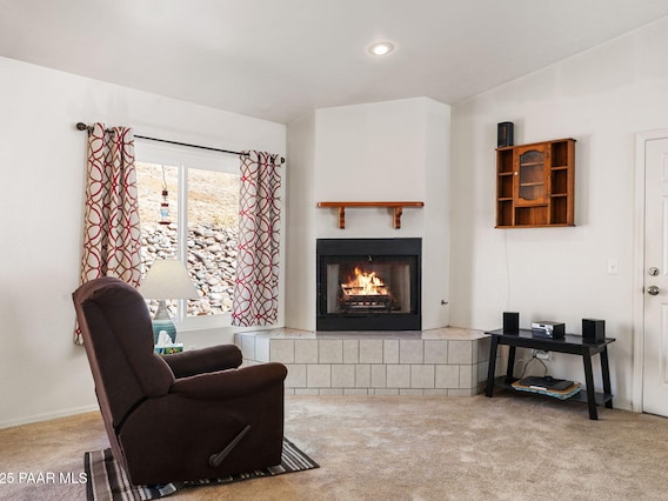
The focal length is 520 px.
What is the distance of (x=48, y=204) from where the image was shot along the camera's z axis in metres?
3.56

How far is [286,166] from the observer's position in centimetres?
501

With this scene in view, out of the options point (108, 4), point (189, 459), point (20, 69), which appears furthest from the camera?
point (20, 69)

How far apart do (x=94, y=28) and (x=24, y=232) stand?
4.57 feet

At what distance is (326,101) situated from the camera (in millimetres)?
4562

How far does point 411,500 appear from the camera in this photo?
2359 mm

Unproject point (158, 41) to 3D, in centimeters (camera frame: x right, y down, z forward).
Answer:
(-114, -135, 338)

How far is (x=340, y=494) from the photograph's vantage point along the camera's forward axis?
2.41 metres

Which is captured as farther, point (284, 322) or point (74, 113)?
point (284, 322)

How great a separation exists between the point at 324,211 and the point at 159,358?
2.49 m

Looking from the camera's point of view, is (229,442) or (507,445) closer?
(229,442)

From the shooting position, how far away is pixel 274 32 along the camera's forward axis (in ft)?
11.1

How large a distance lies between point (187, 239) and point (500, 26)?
291 cm

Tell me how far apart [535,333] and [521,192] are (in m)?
1.20

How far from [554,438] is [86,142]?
373cm

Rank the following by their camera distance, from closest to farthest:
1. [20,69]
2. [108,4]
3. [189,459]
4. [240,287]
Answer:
[189,459], [108,4], [20,69], [240,287]

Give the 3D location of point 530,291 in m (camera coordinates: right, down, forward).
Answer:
(1.69, 0.35, 4.38)

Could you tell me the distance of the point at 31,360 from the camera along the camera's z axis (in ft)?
11.4

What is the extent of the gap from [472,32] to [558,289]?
2144mm

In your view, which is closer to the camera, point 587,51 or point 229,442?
point 229,442

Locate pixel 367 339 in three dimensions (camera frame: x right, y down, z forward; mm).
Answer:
(276, 729, 4225)

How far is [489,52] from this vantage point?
12.9ft

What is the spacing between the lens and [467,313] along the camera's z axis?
15.6 ft
